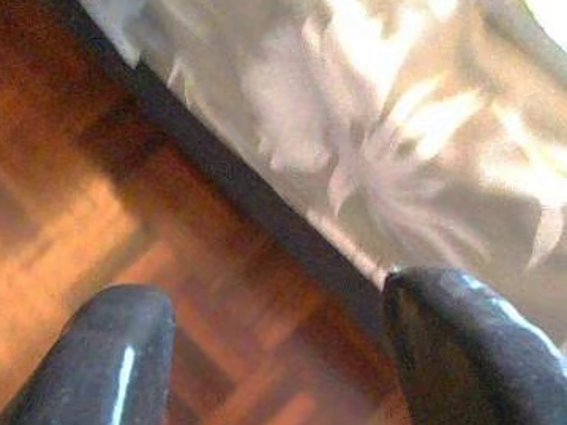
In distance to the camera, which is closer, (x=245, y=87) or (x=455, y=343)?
(x=455, y=343)

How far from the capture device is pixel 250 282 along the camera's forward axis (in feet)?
2.31

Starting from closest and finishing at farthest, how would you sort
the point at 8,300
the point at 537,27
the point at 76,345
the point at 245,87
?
the point at 76,345, the point at 537,27, the point at 245,87, the point at 8,300

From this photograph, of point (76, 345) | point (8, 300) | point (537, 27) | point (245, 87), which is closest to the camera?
point (76, 345)

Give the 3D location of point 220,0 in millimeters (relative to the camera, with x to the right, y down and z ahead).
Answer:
(-39, -127, 391)

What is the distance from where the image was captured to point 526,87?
31.9cm

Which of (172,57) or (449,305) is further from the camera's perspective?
(172,57)

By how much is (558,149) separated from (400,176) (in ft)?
0.29

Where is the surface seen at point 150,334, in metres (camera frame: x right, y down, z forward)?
(-0.017, 0.015, 0.078)

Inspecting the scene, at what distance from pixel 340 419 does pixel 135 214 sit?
12.70 inches

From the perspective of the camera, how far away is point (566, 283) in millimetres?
343

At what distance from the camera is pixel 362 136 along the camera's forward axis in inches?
14.86

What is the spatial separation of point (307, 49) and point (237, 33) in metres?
0.06

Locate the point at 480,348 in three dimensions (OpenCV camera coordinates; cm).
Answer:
(2.2, 1.5, 7.1)

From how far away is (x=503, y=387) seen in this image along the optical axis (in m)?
0.07

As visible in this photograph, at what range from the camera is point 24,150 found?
0.70 metres

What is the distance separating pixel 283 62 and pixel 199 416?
16.87 inches

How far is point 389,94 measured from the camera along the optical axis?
13.44 inches

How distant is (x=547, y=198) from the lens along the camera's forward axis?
12.87 inches

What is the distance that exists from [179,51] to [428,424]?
426 millimetres

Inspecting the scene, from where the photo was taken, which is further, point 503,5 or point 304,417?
point 304,417

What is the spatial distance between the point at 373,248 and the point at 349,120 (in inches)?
5.07

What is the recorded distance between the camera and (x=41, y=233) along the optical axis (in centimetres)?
68.7
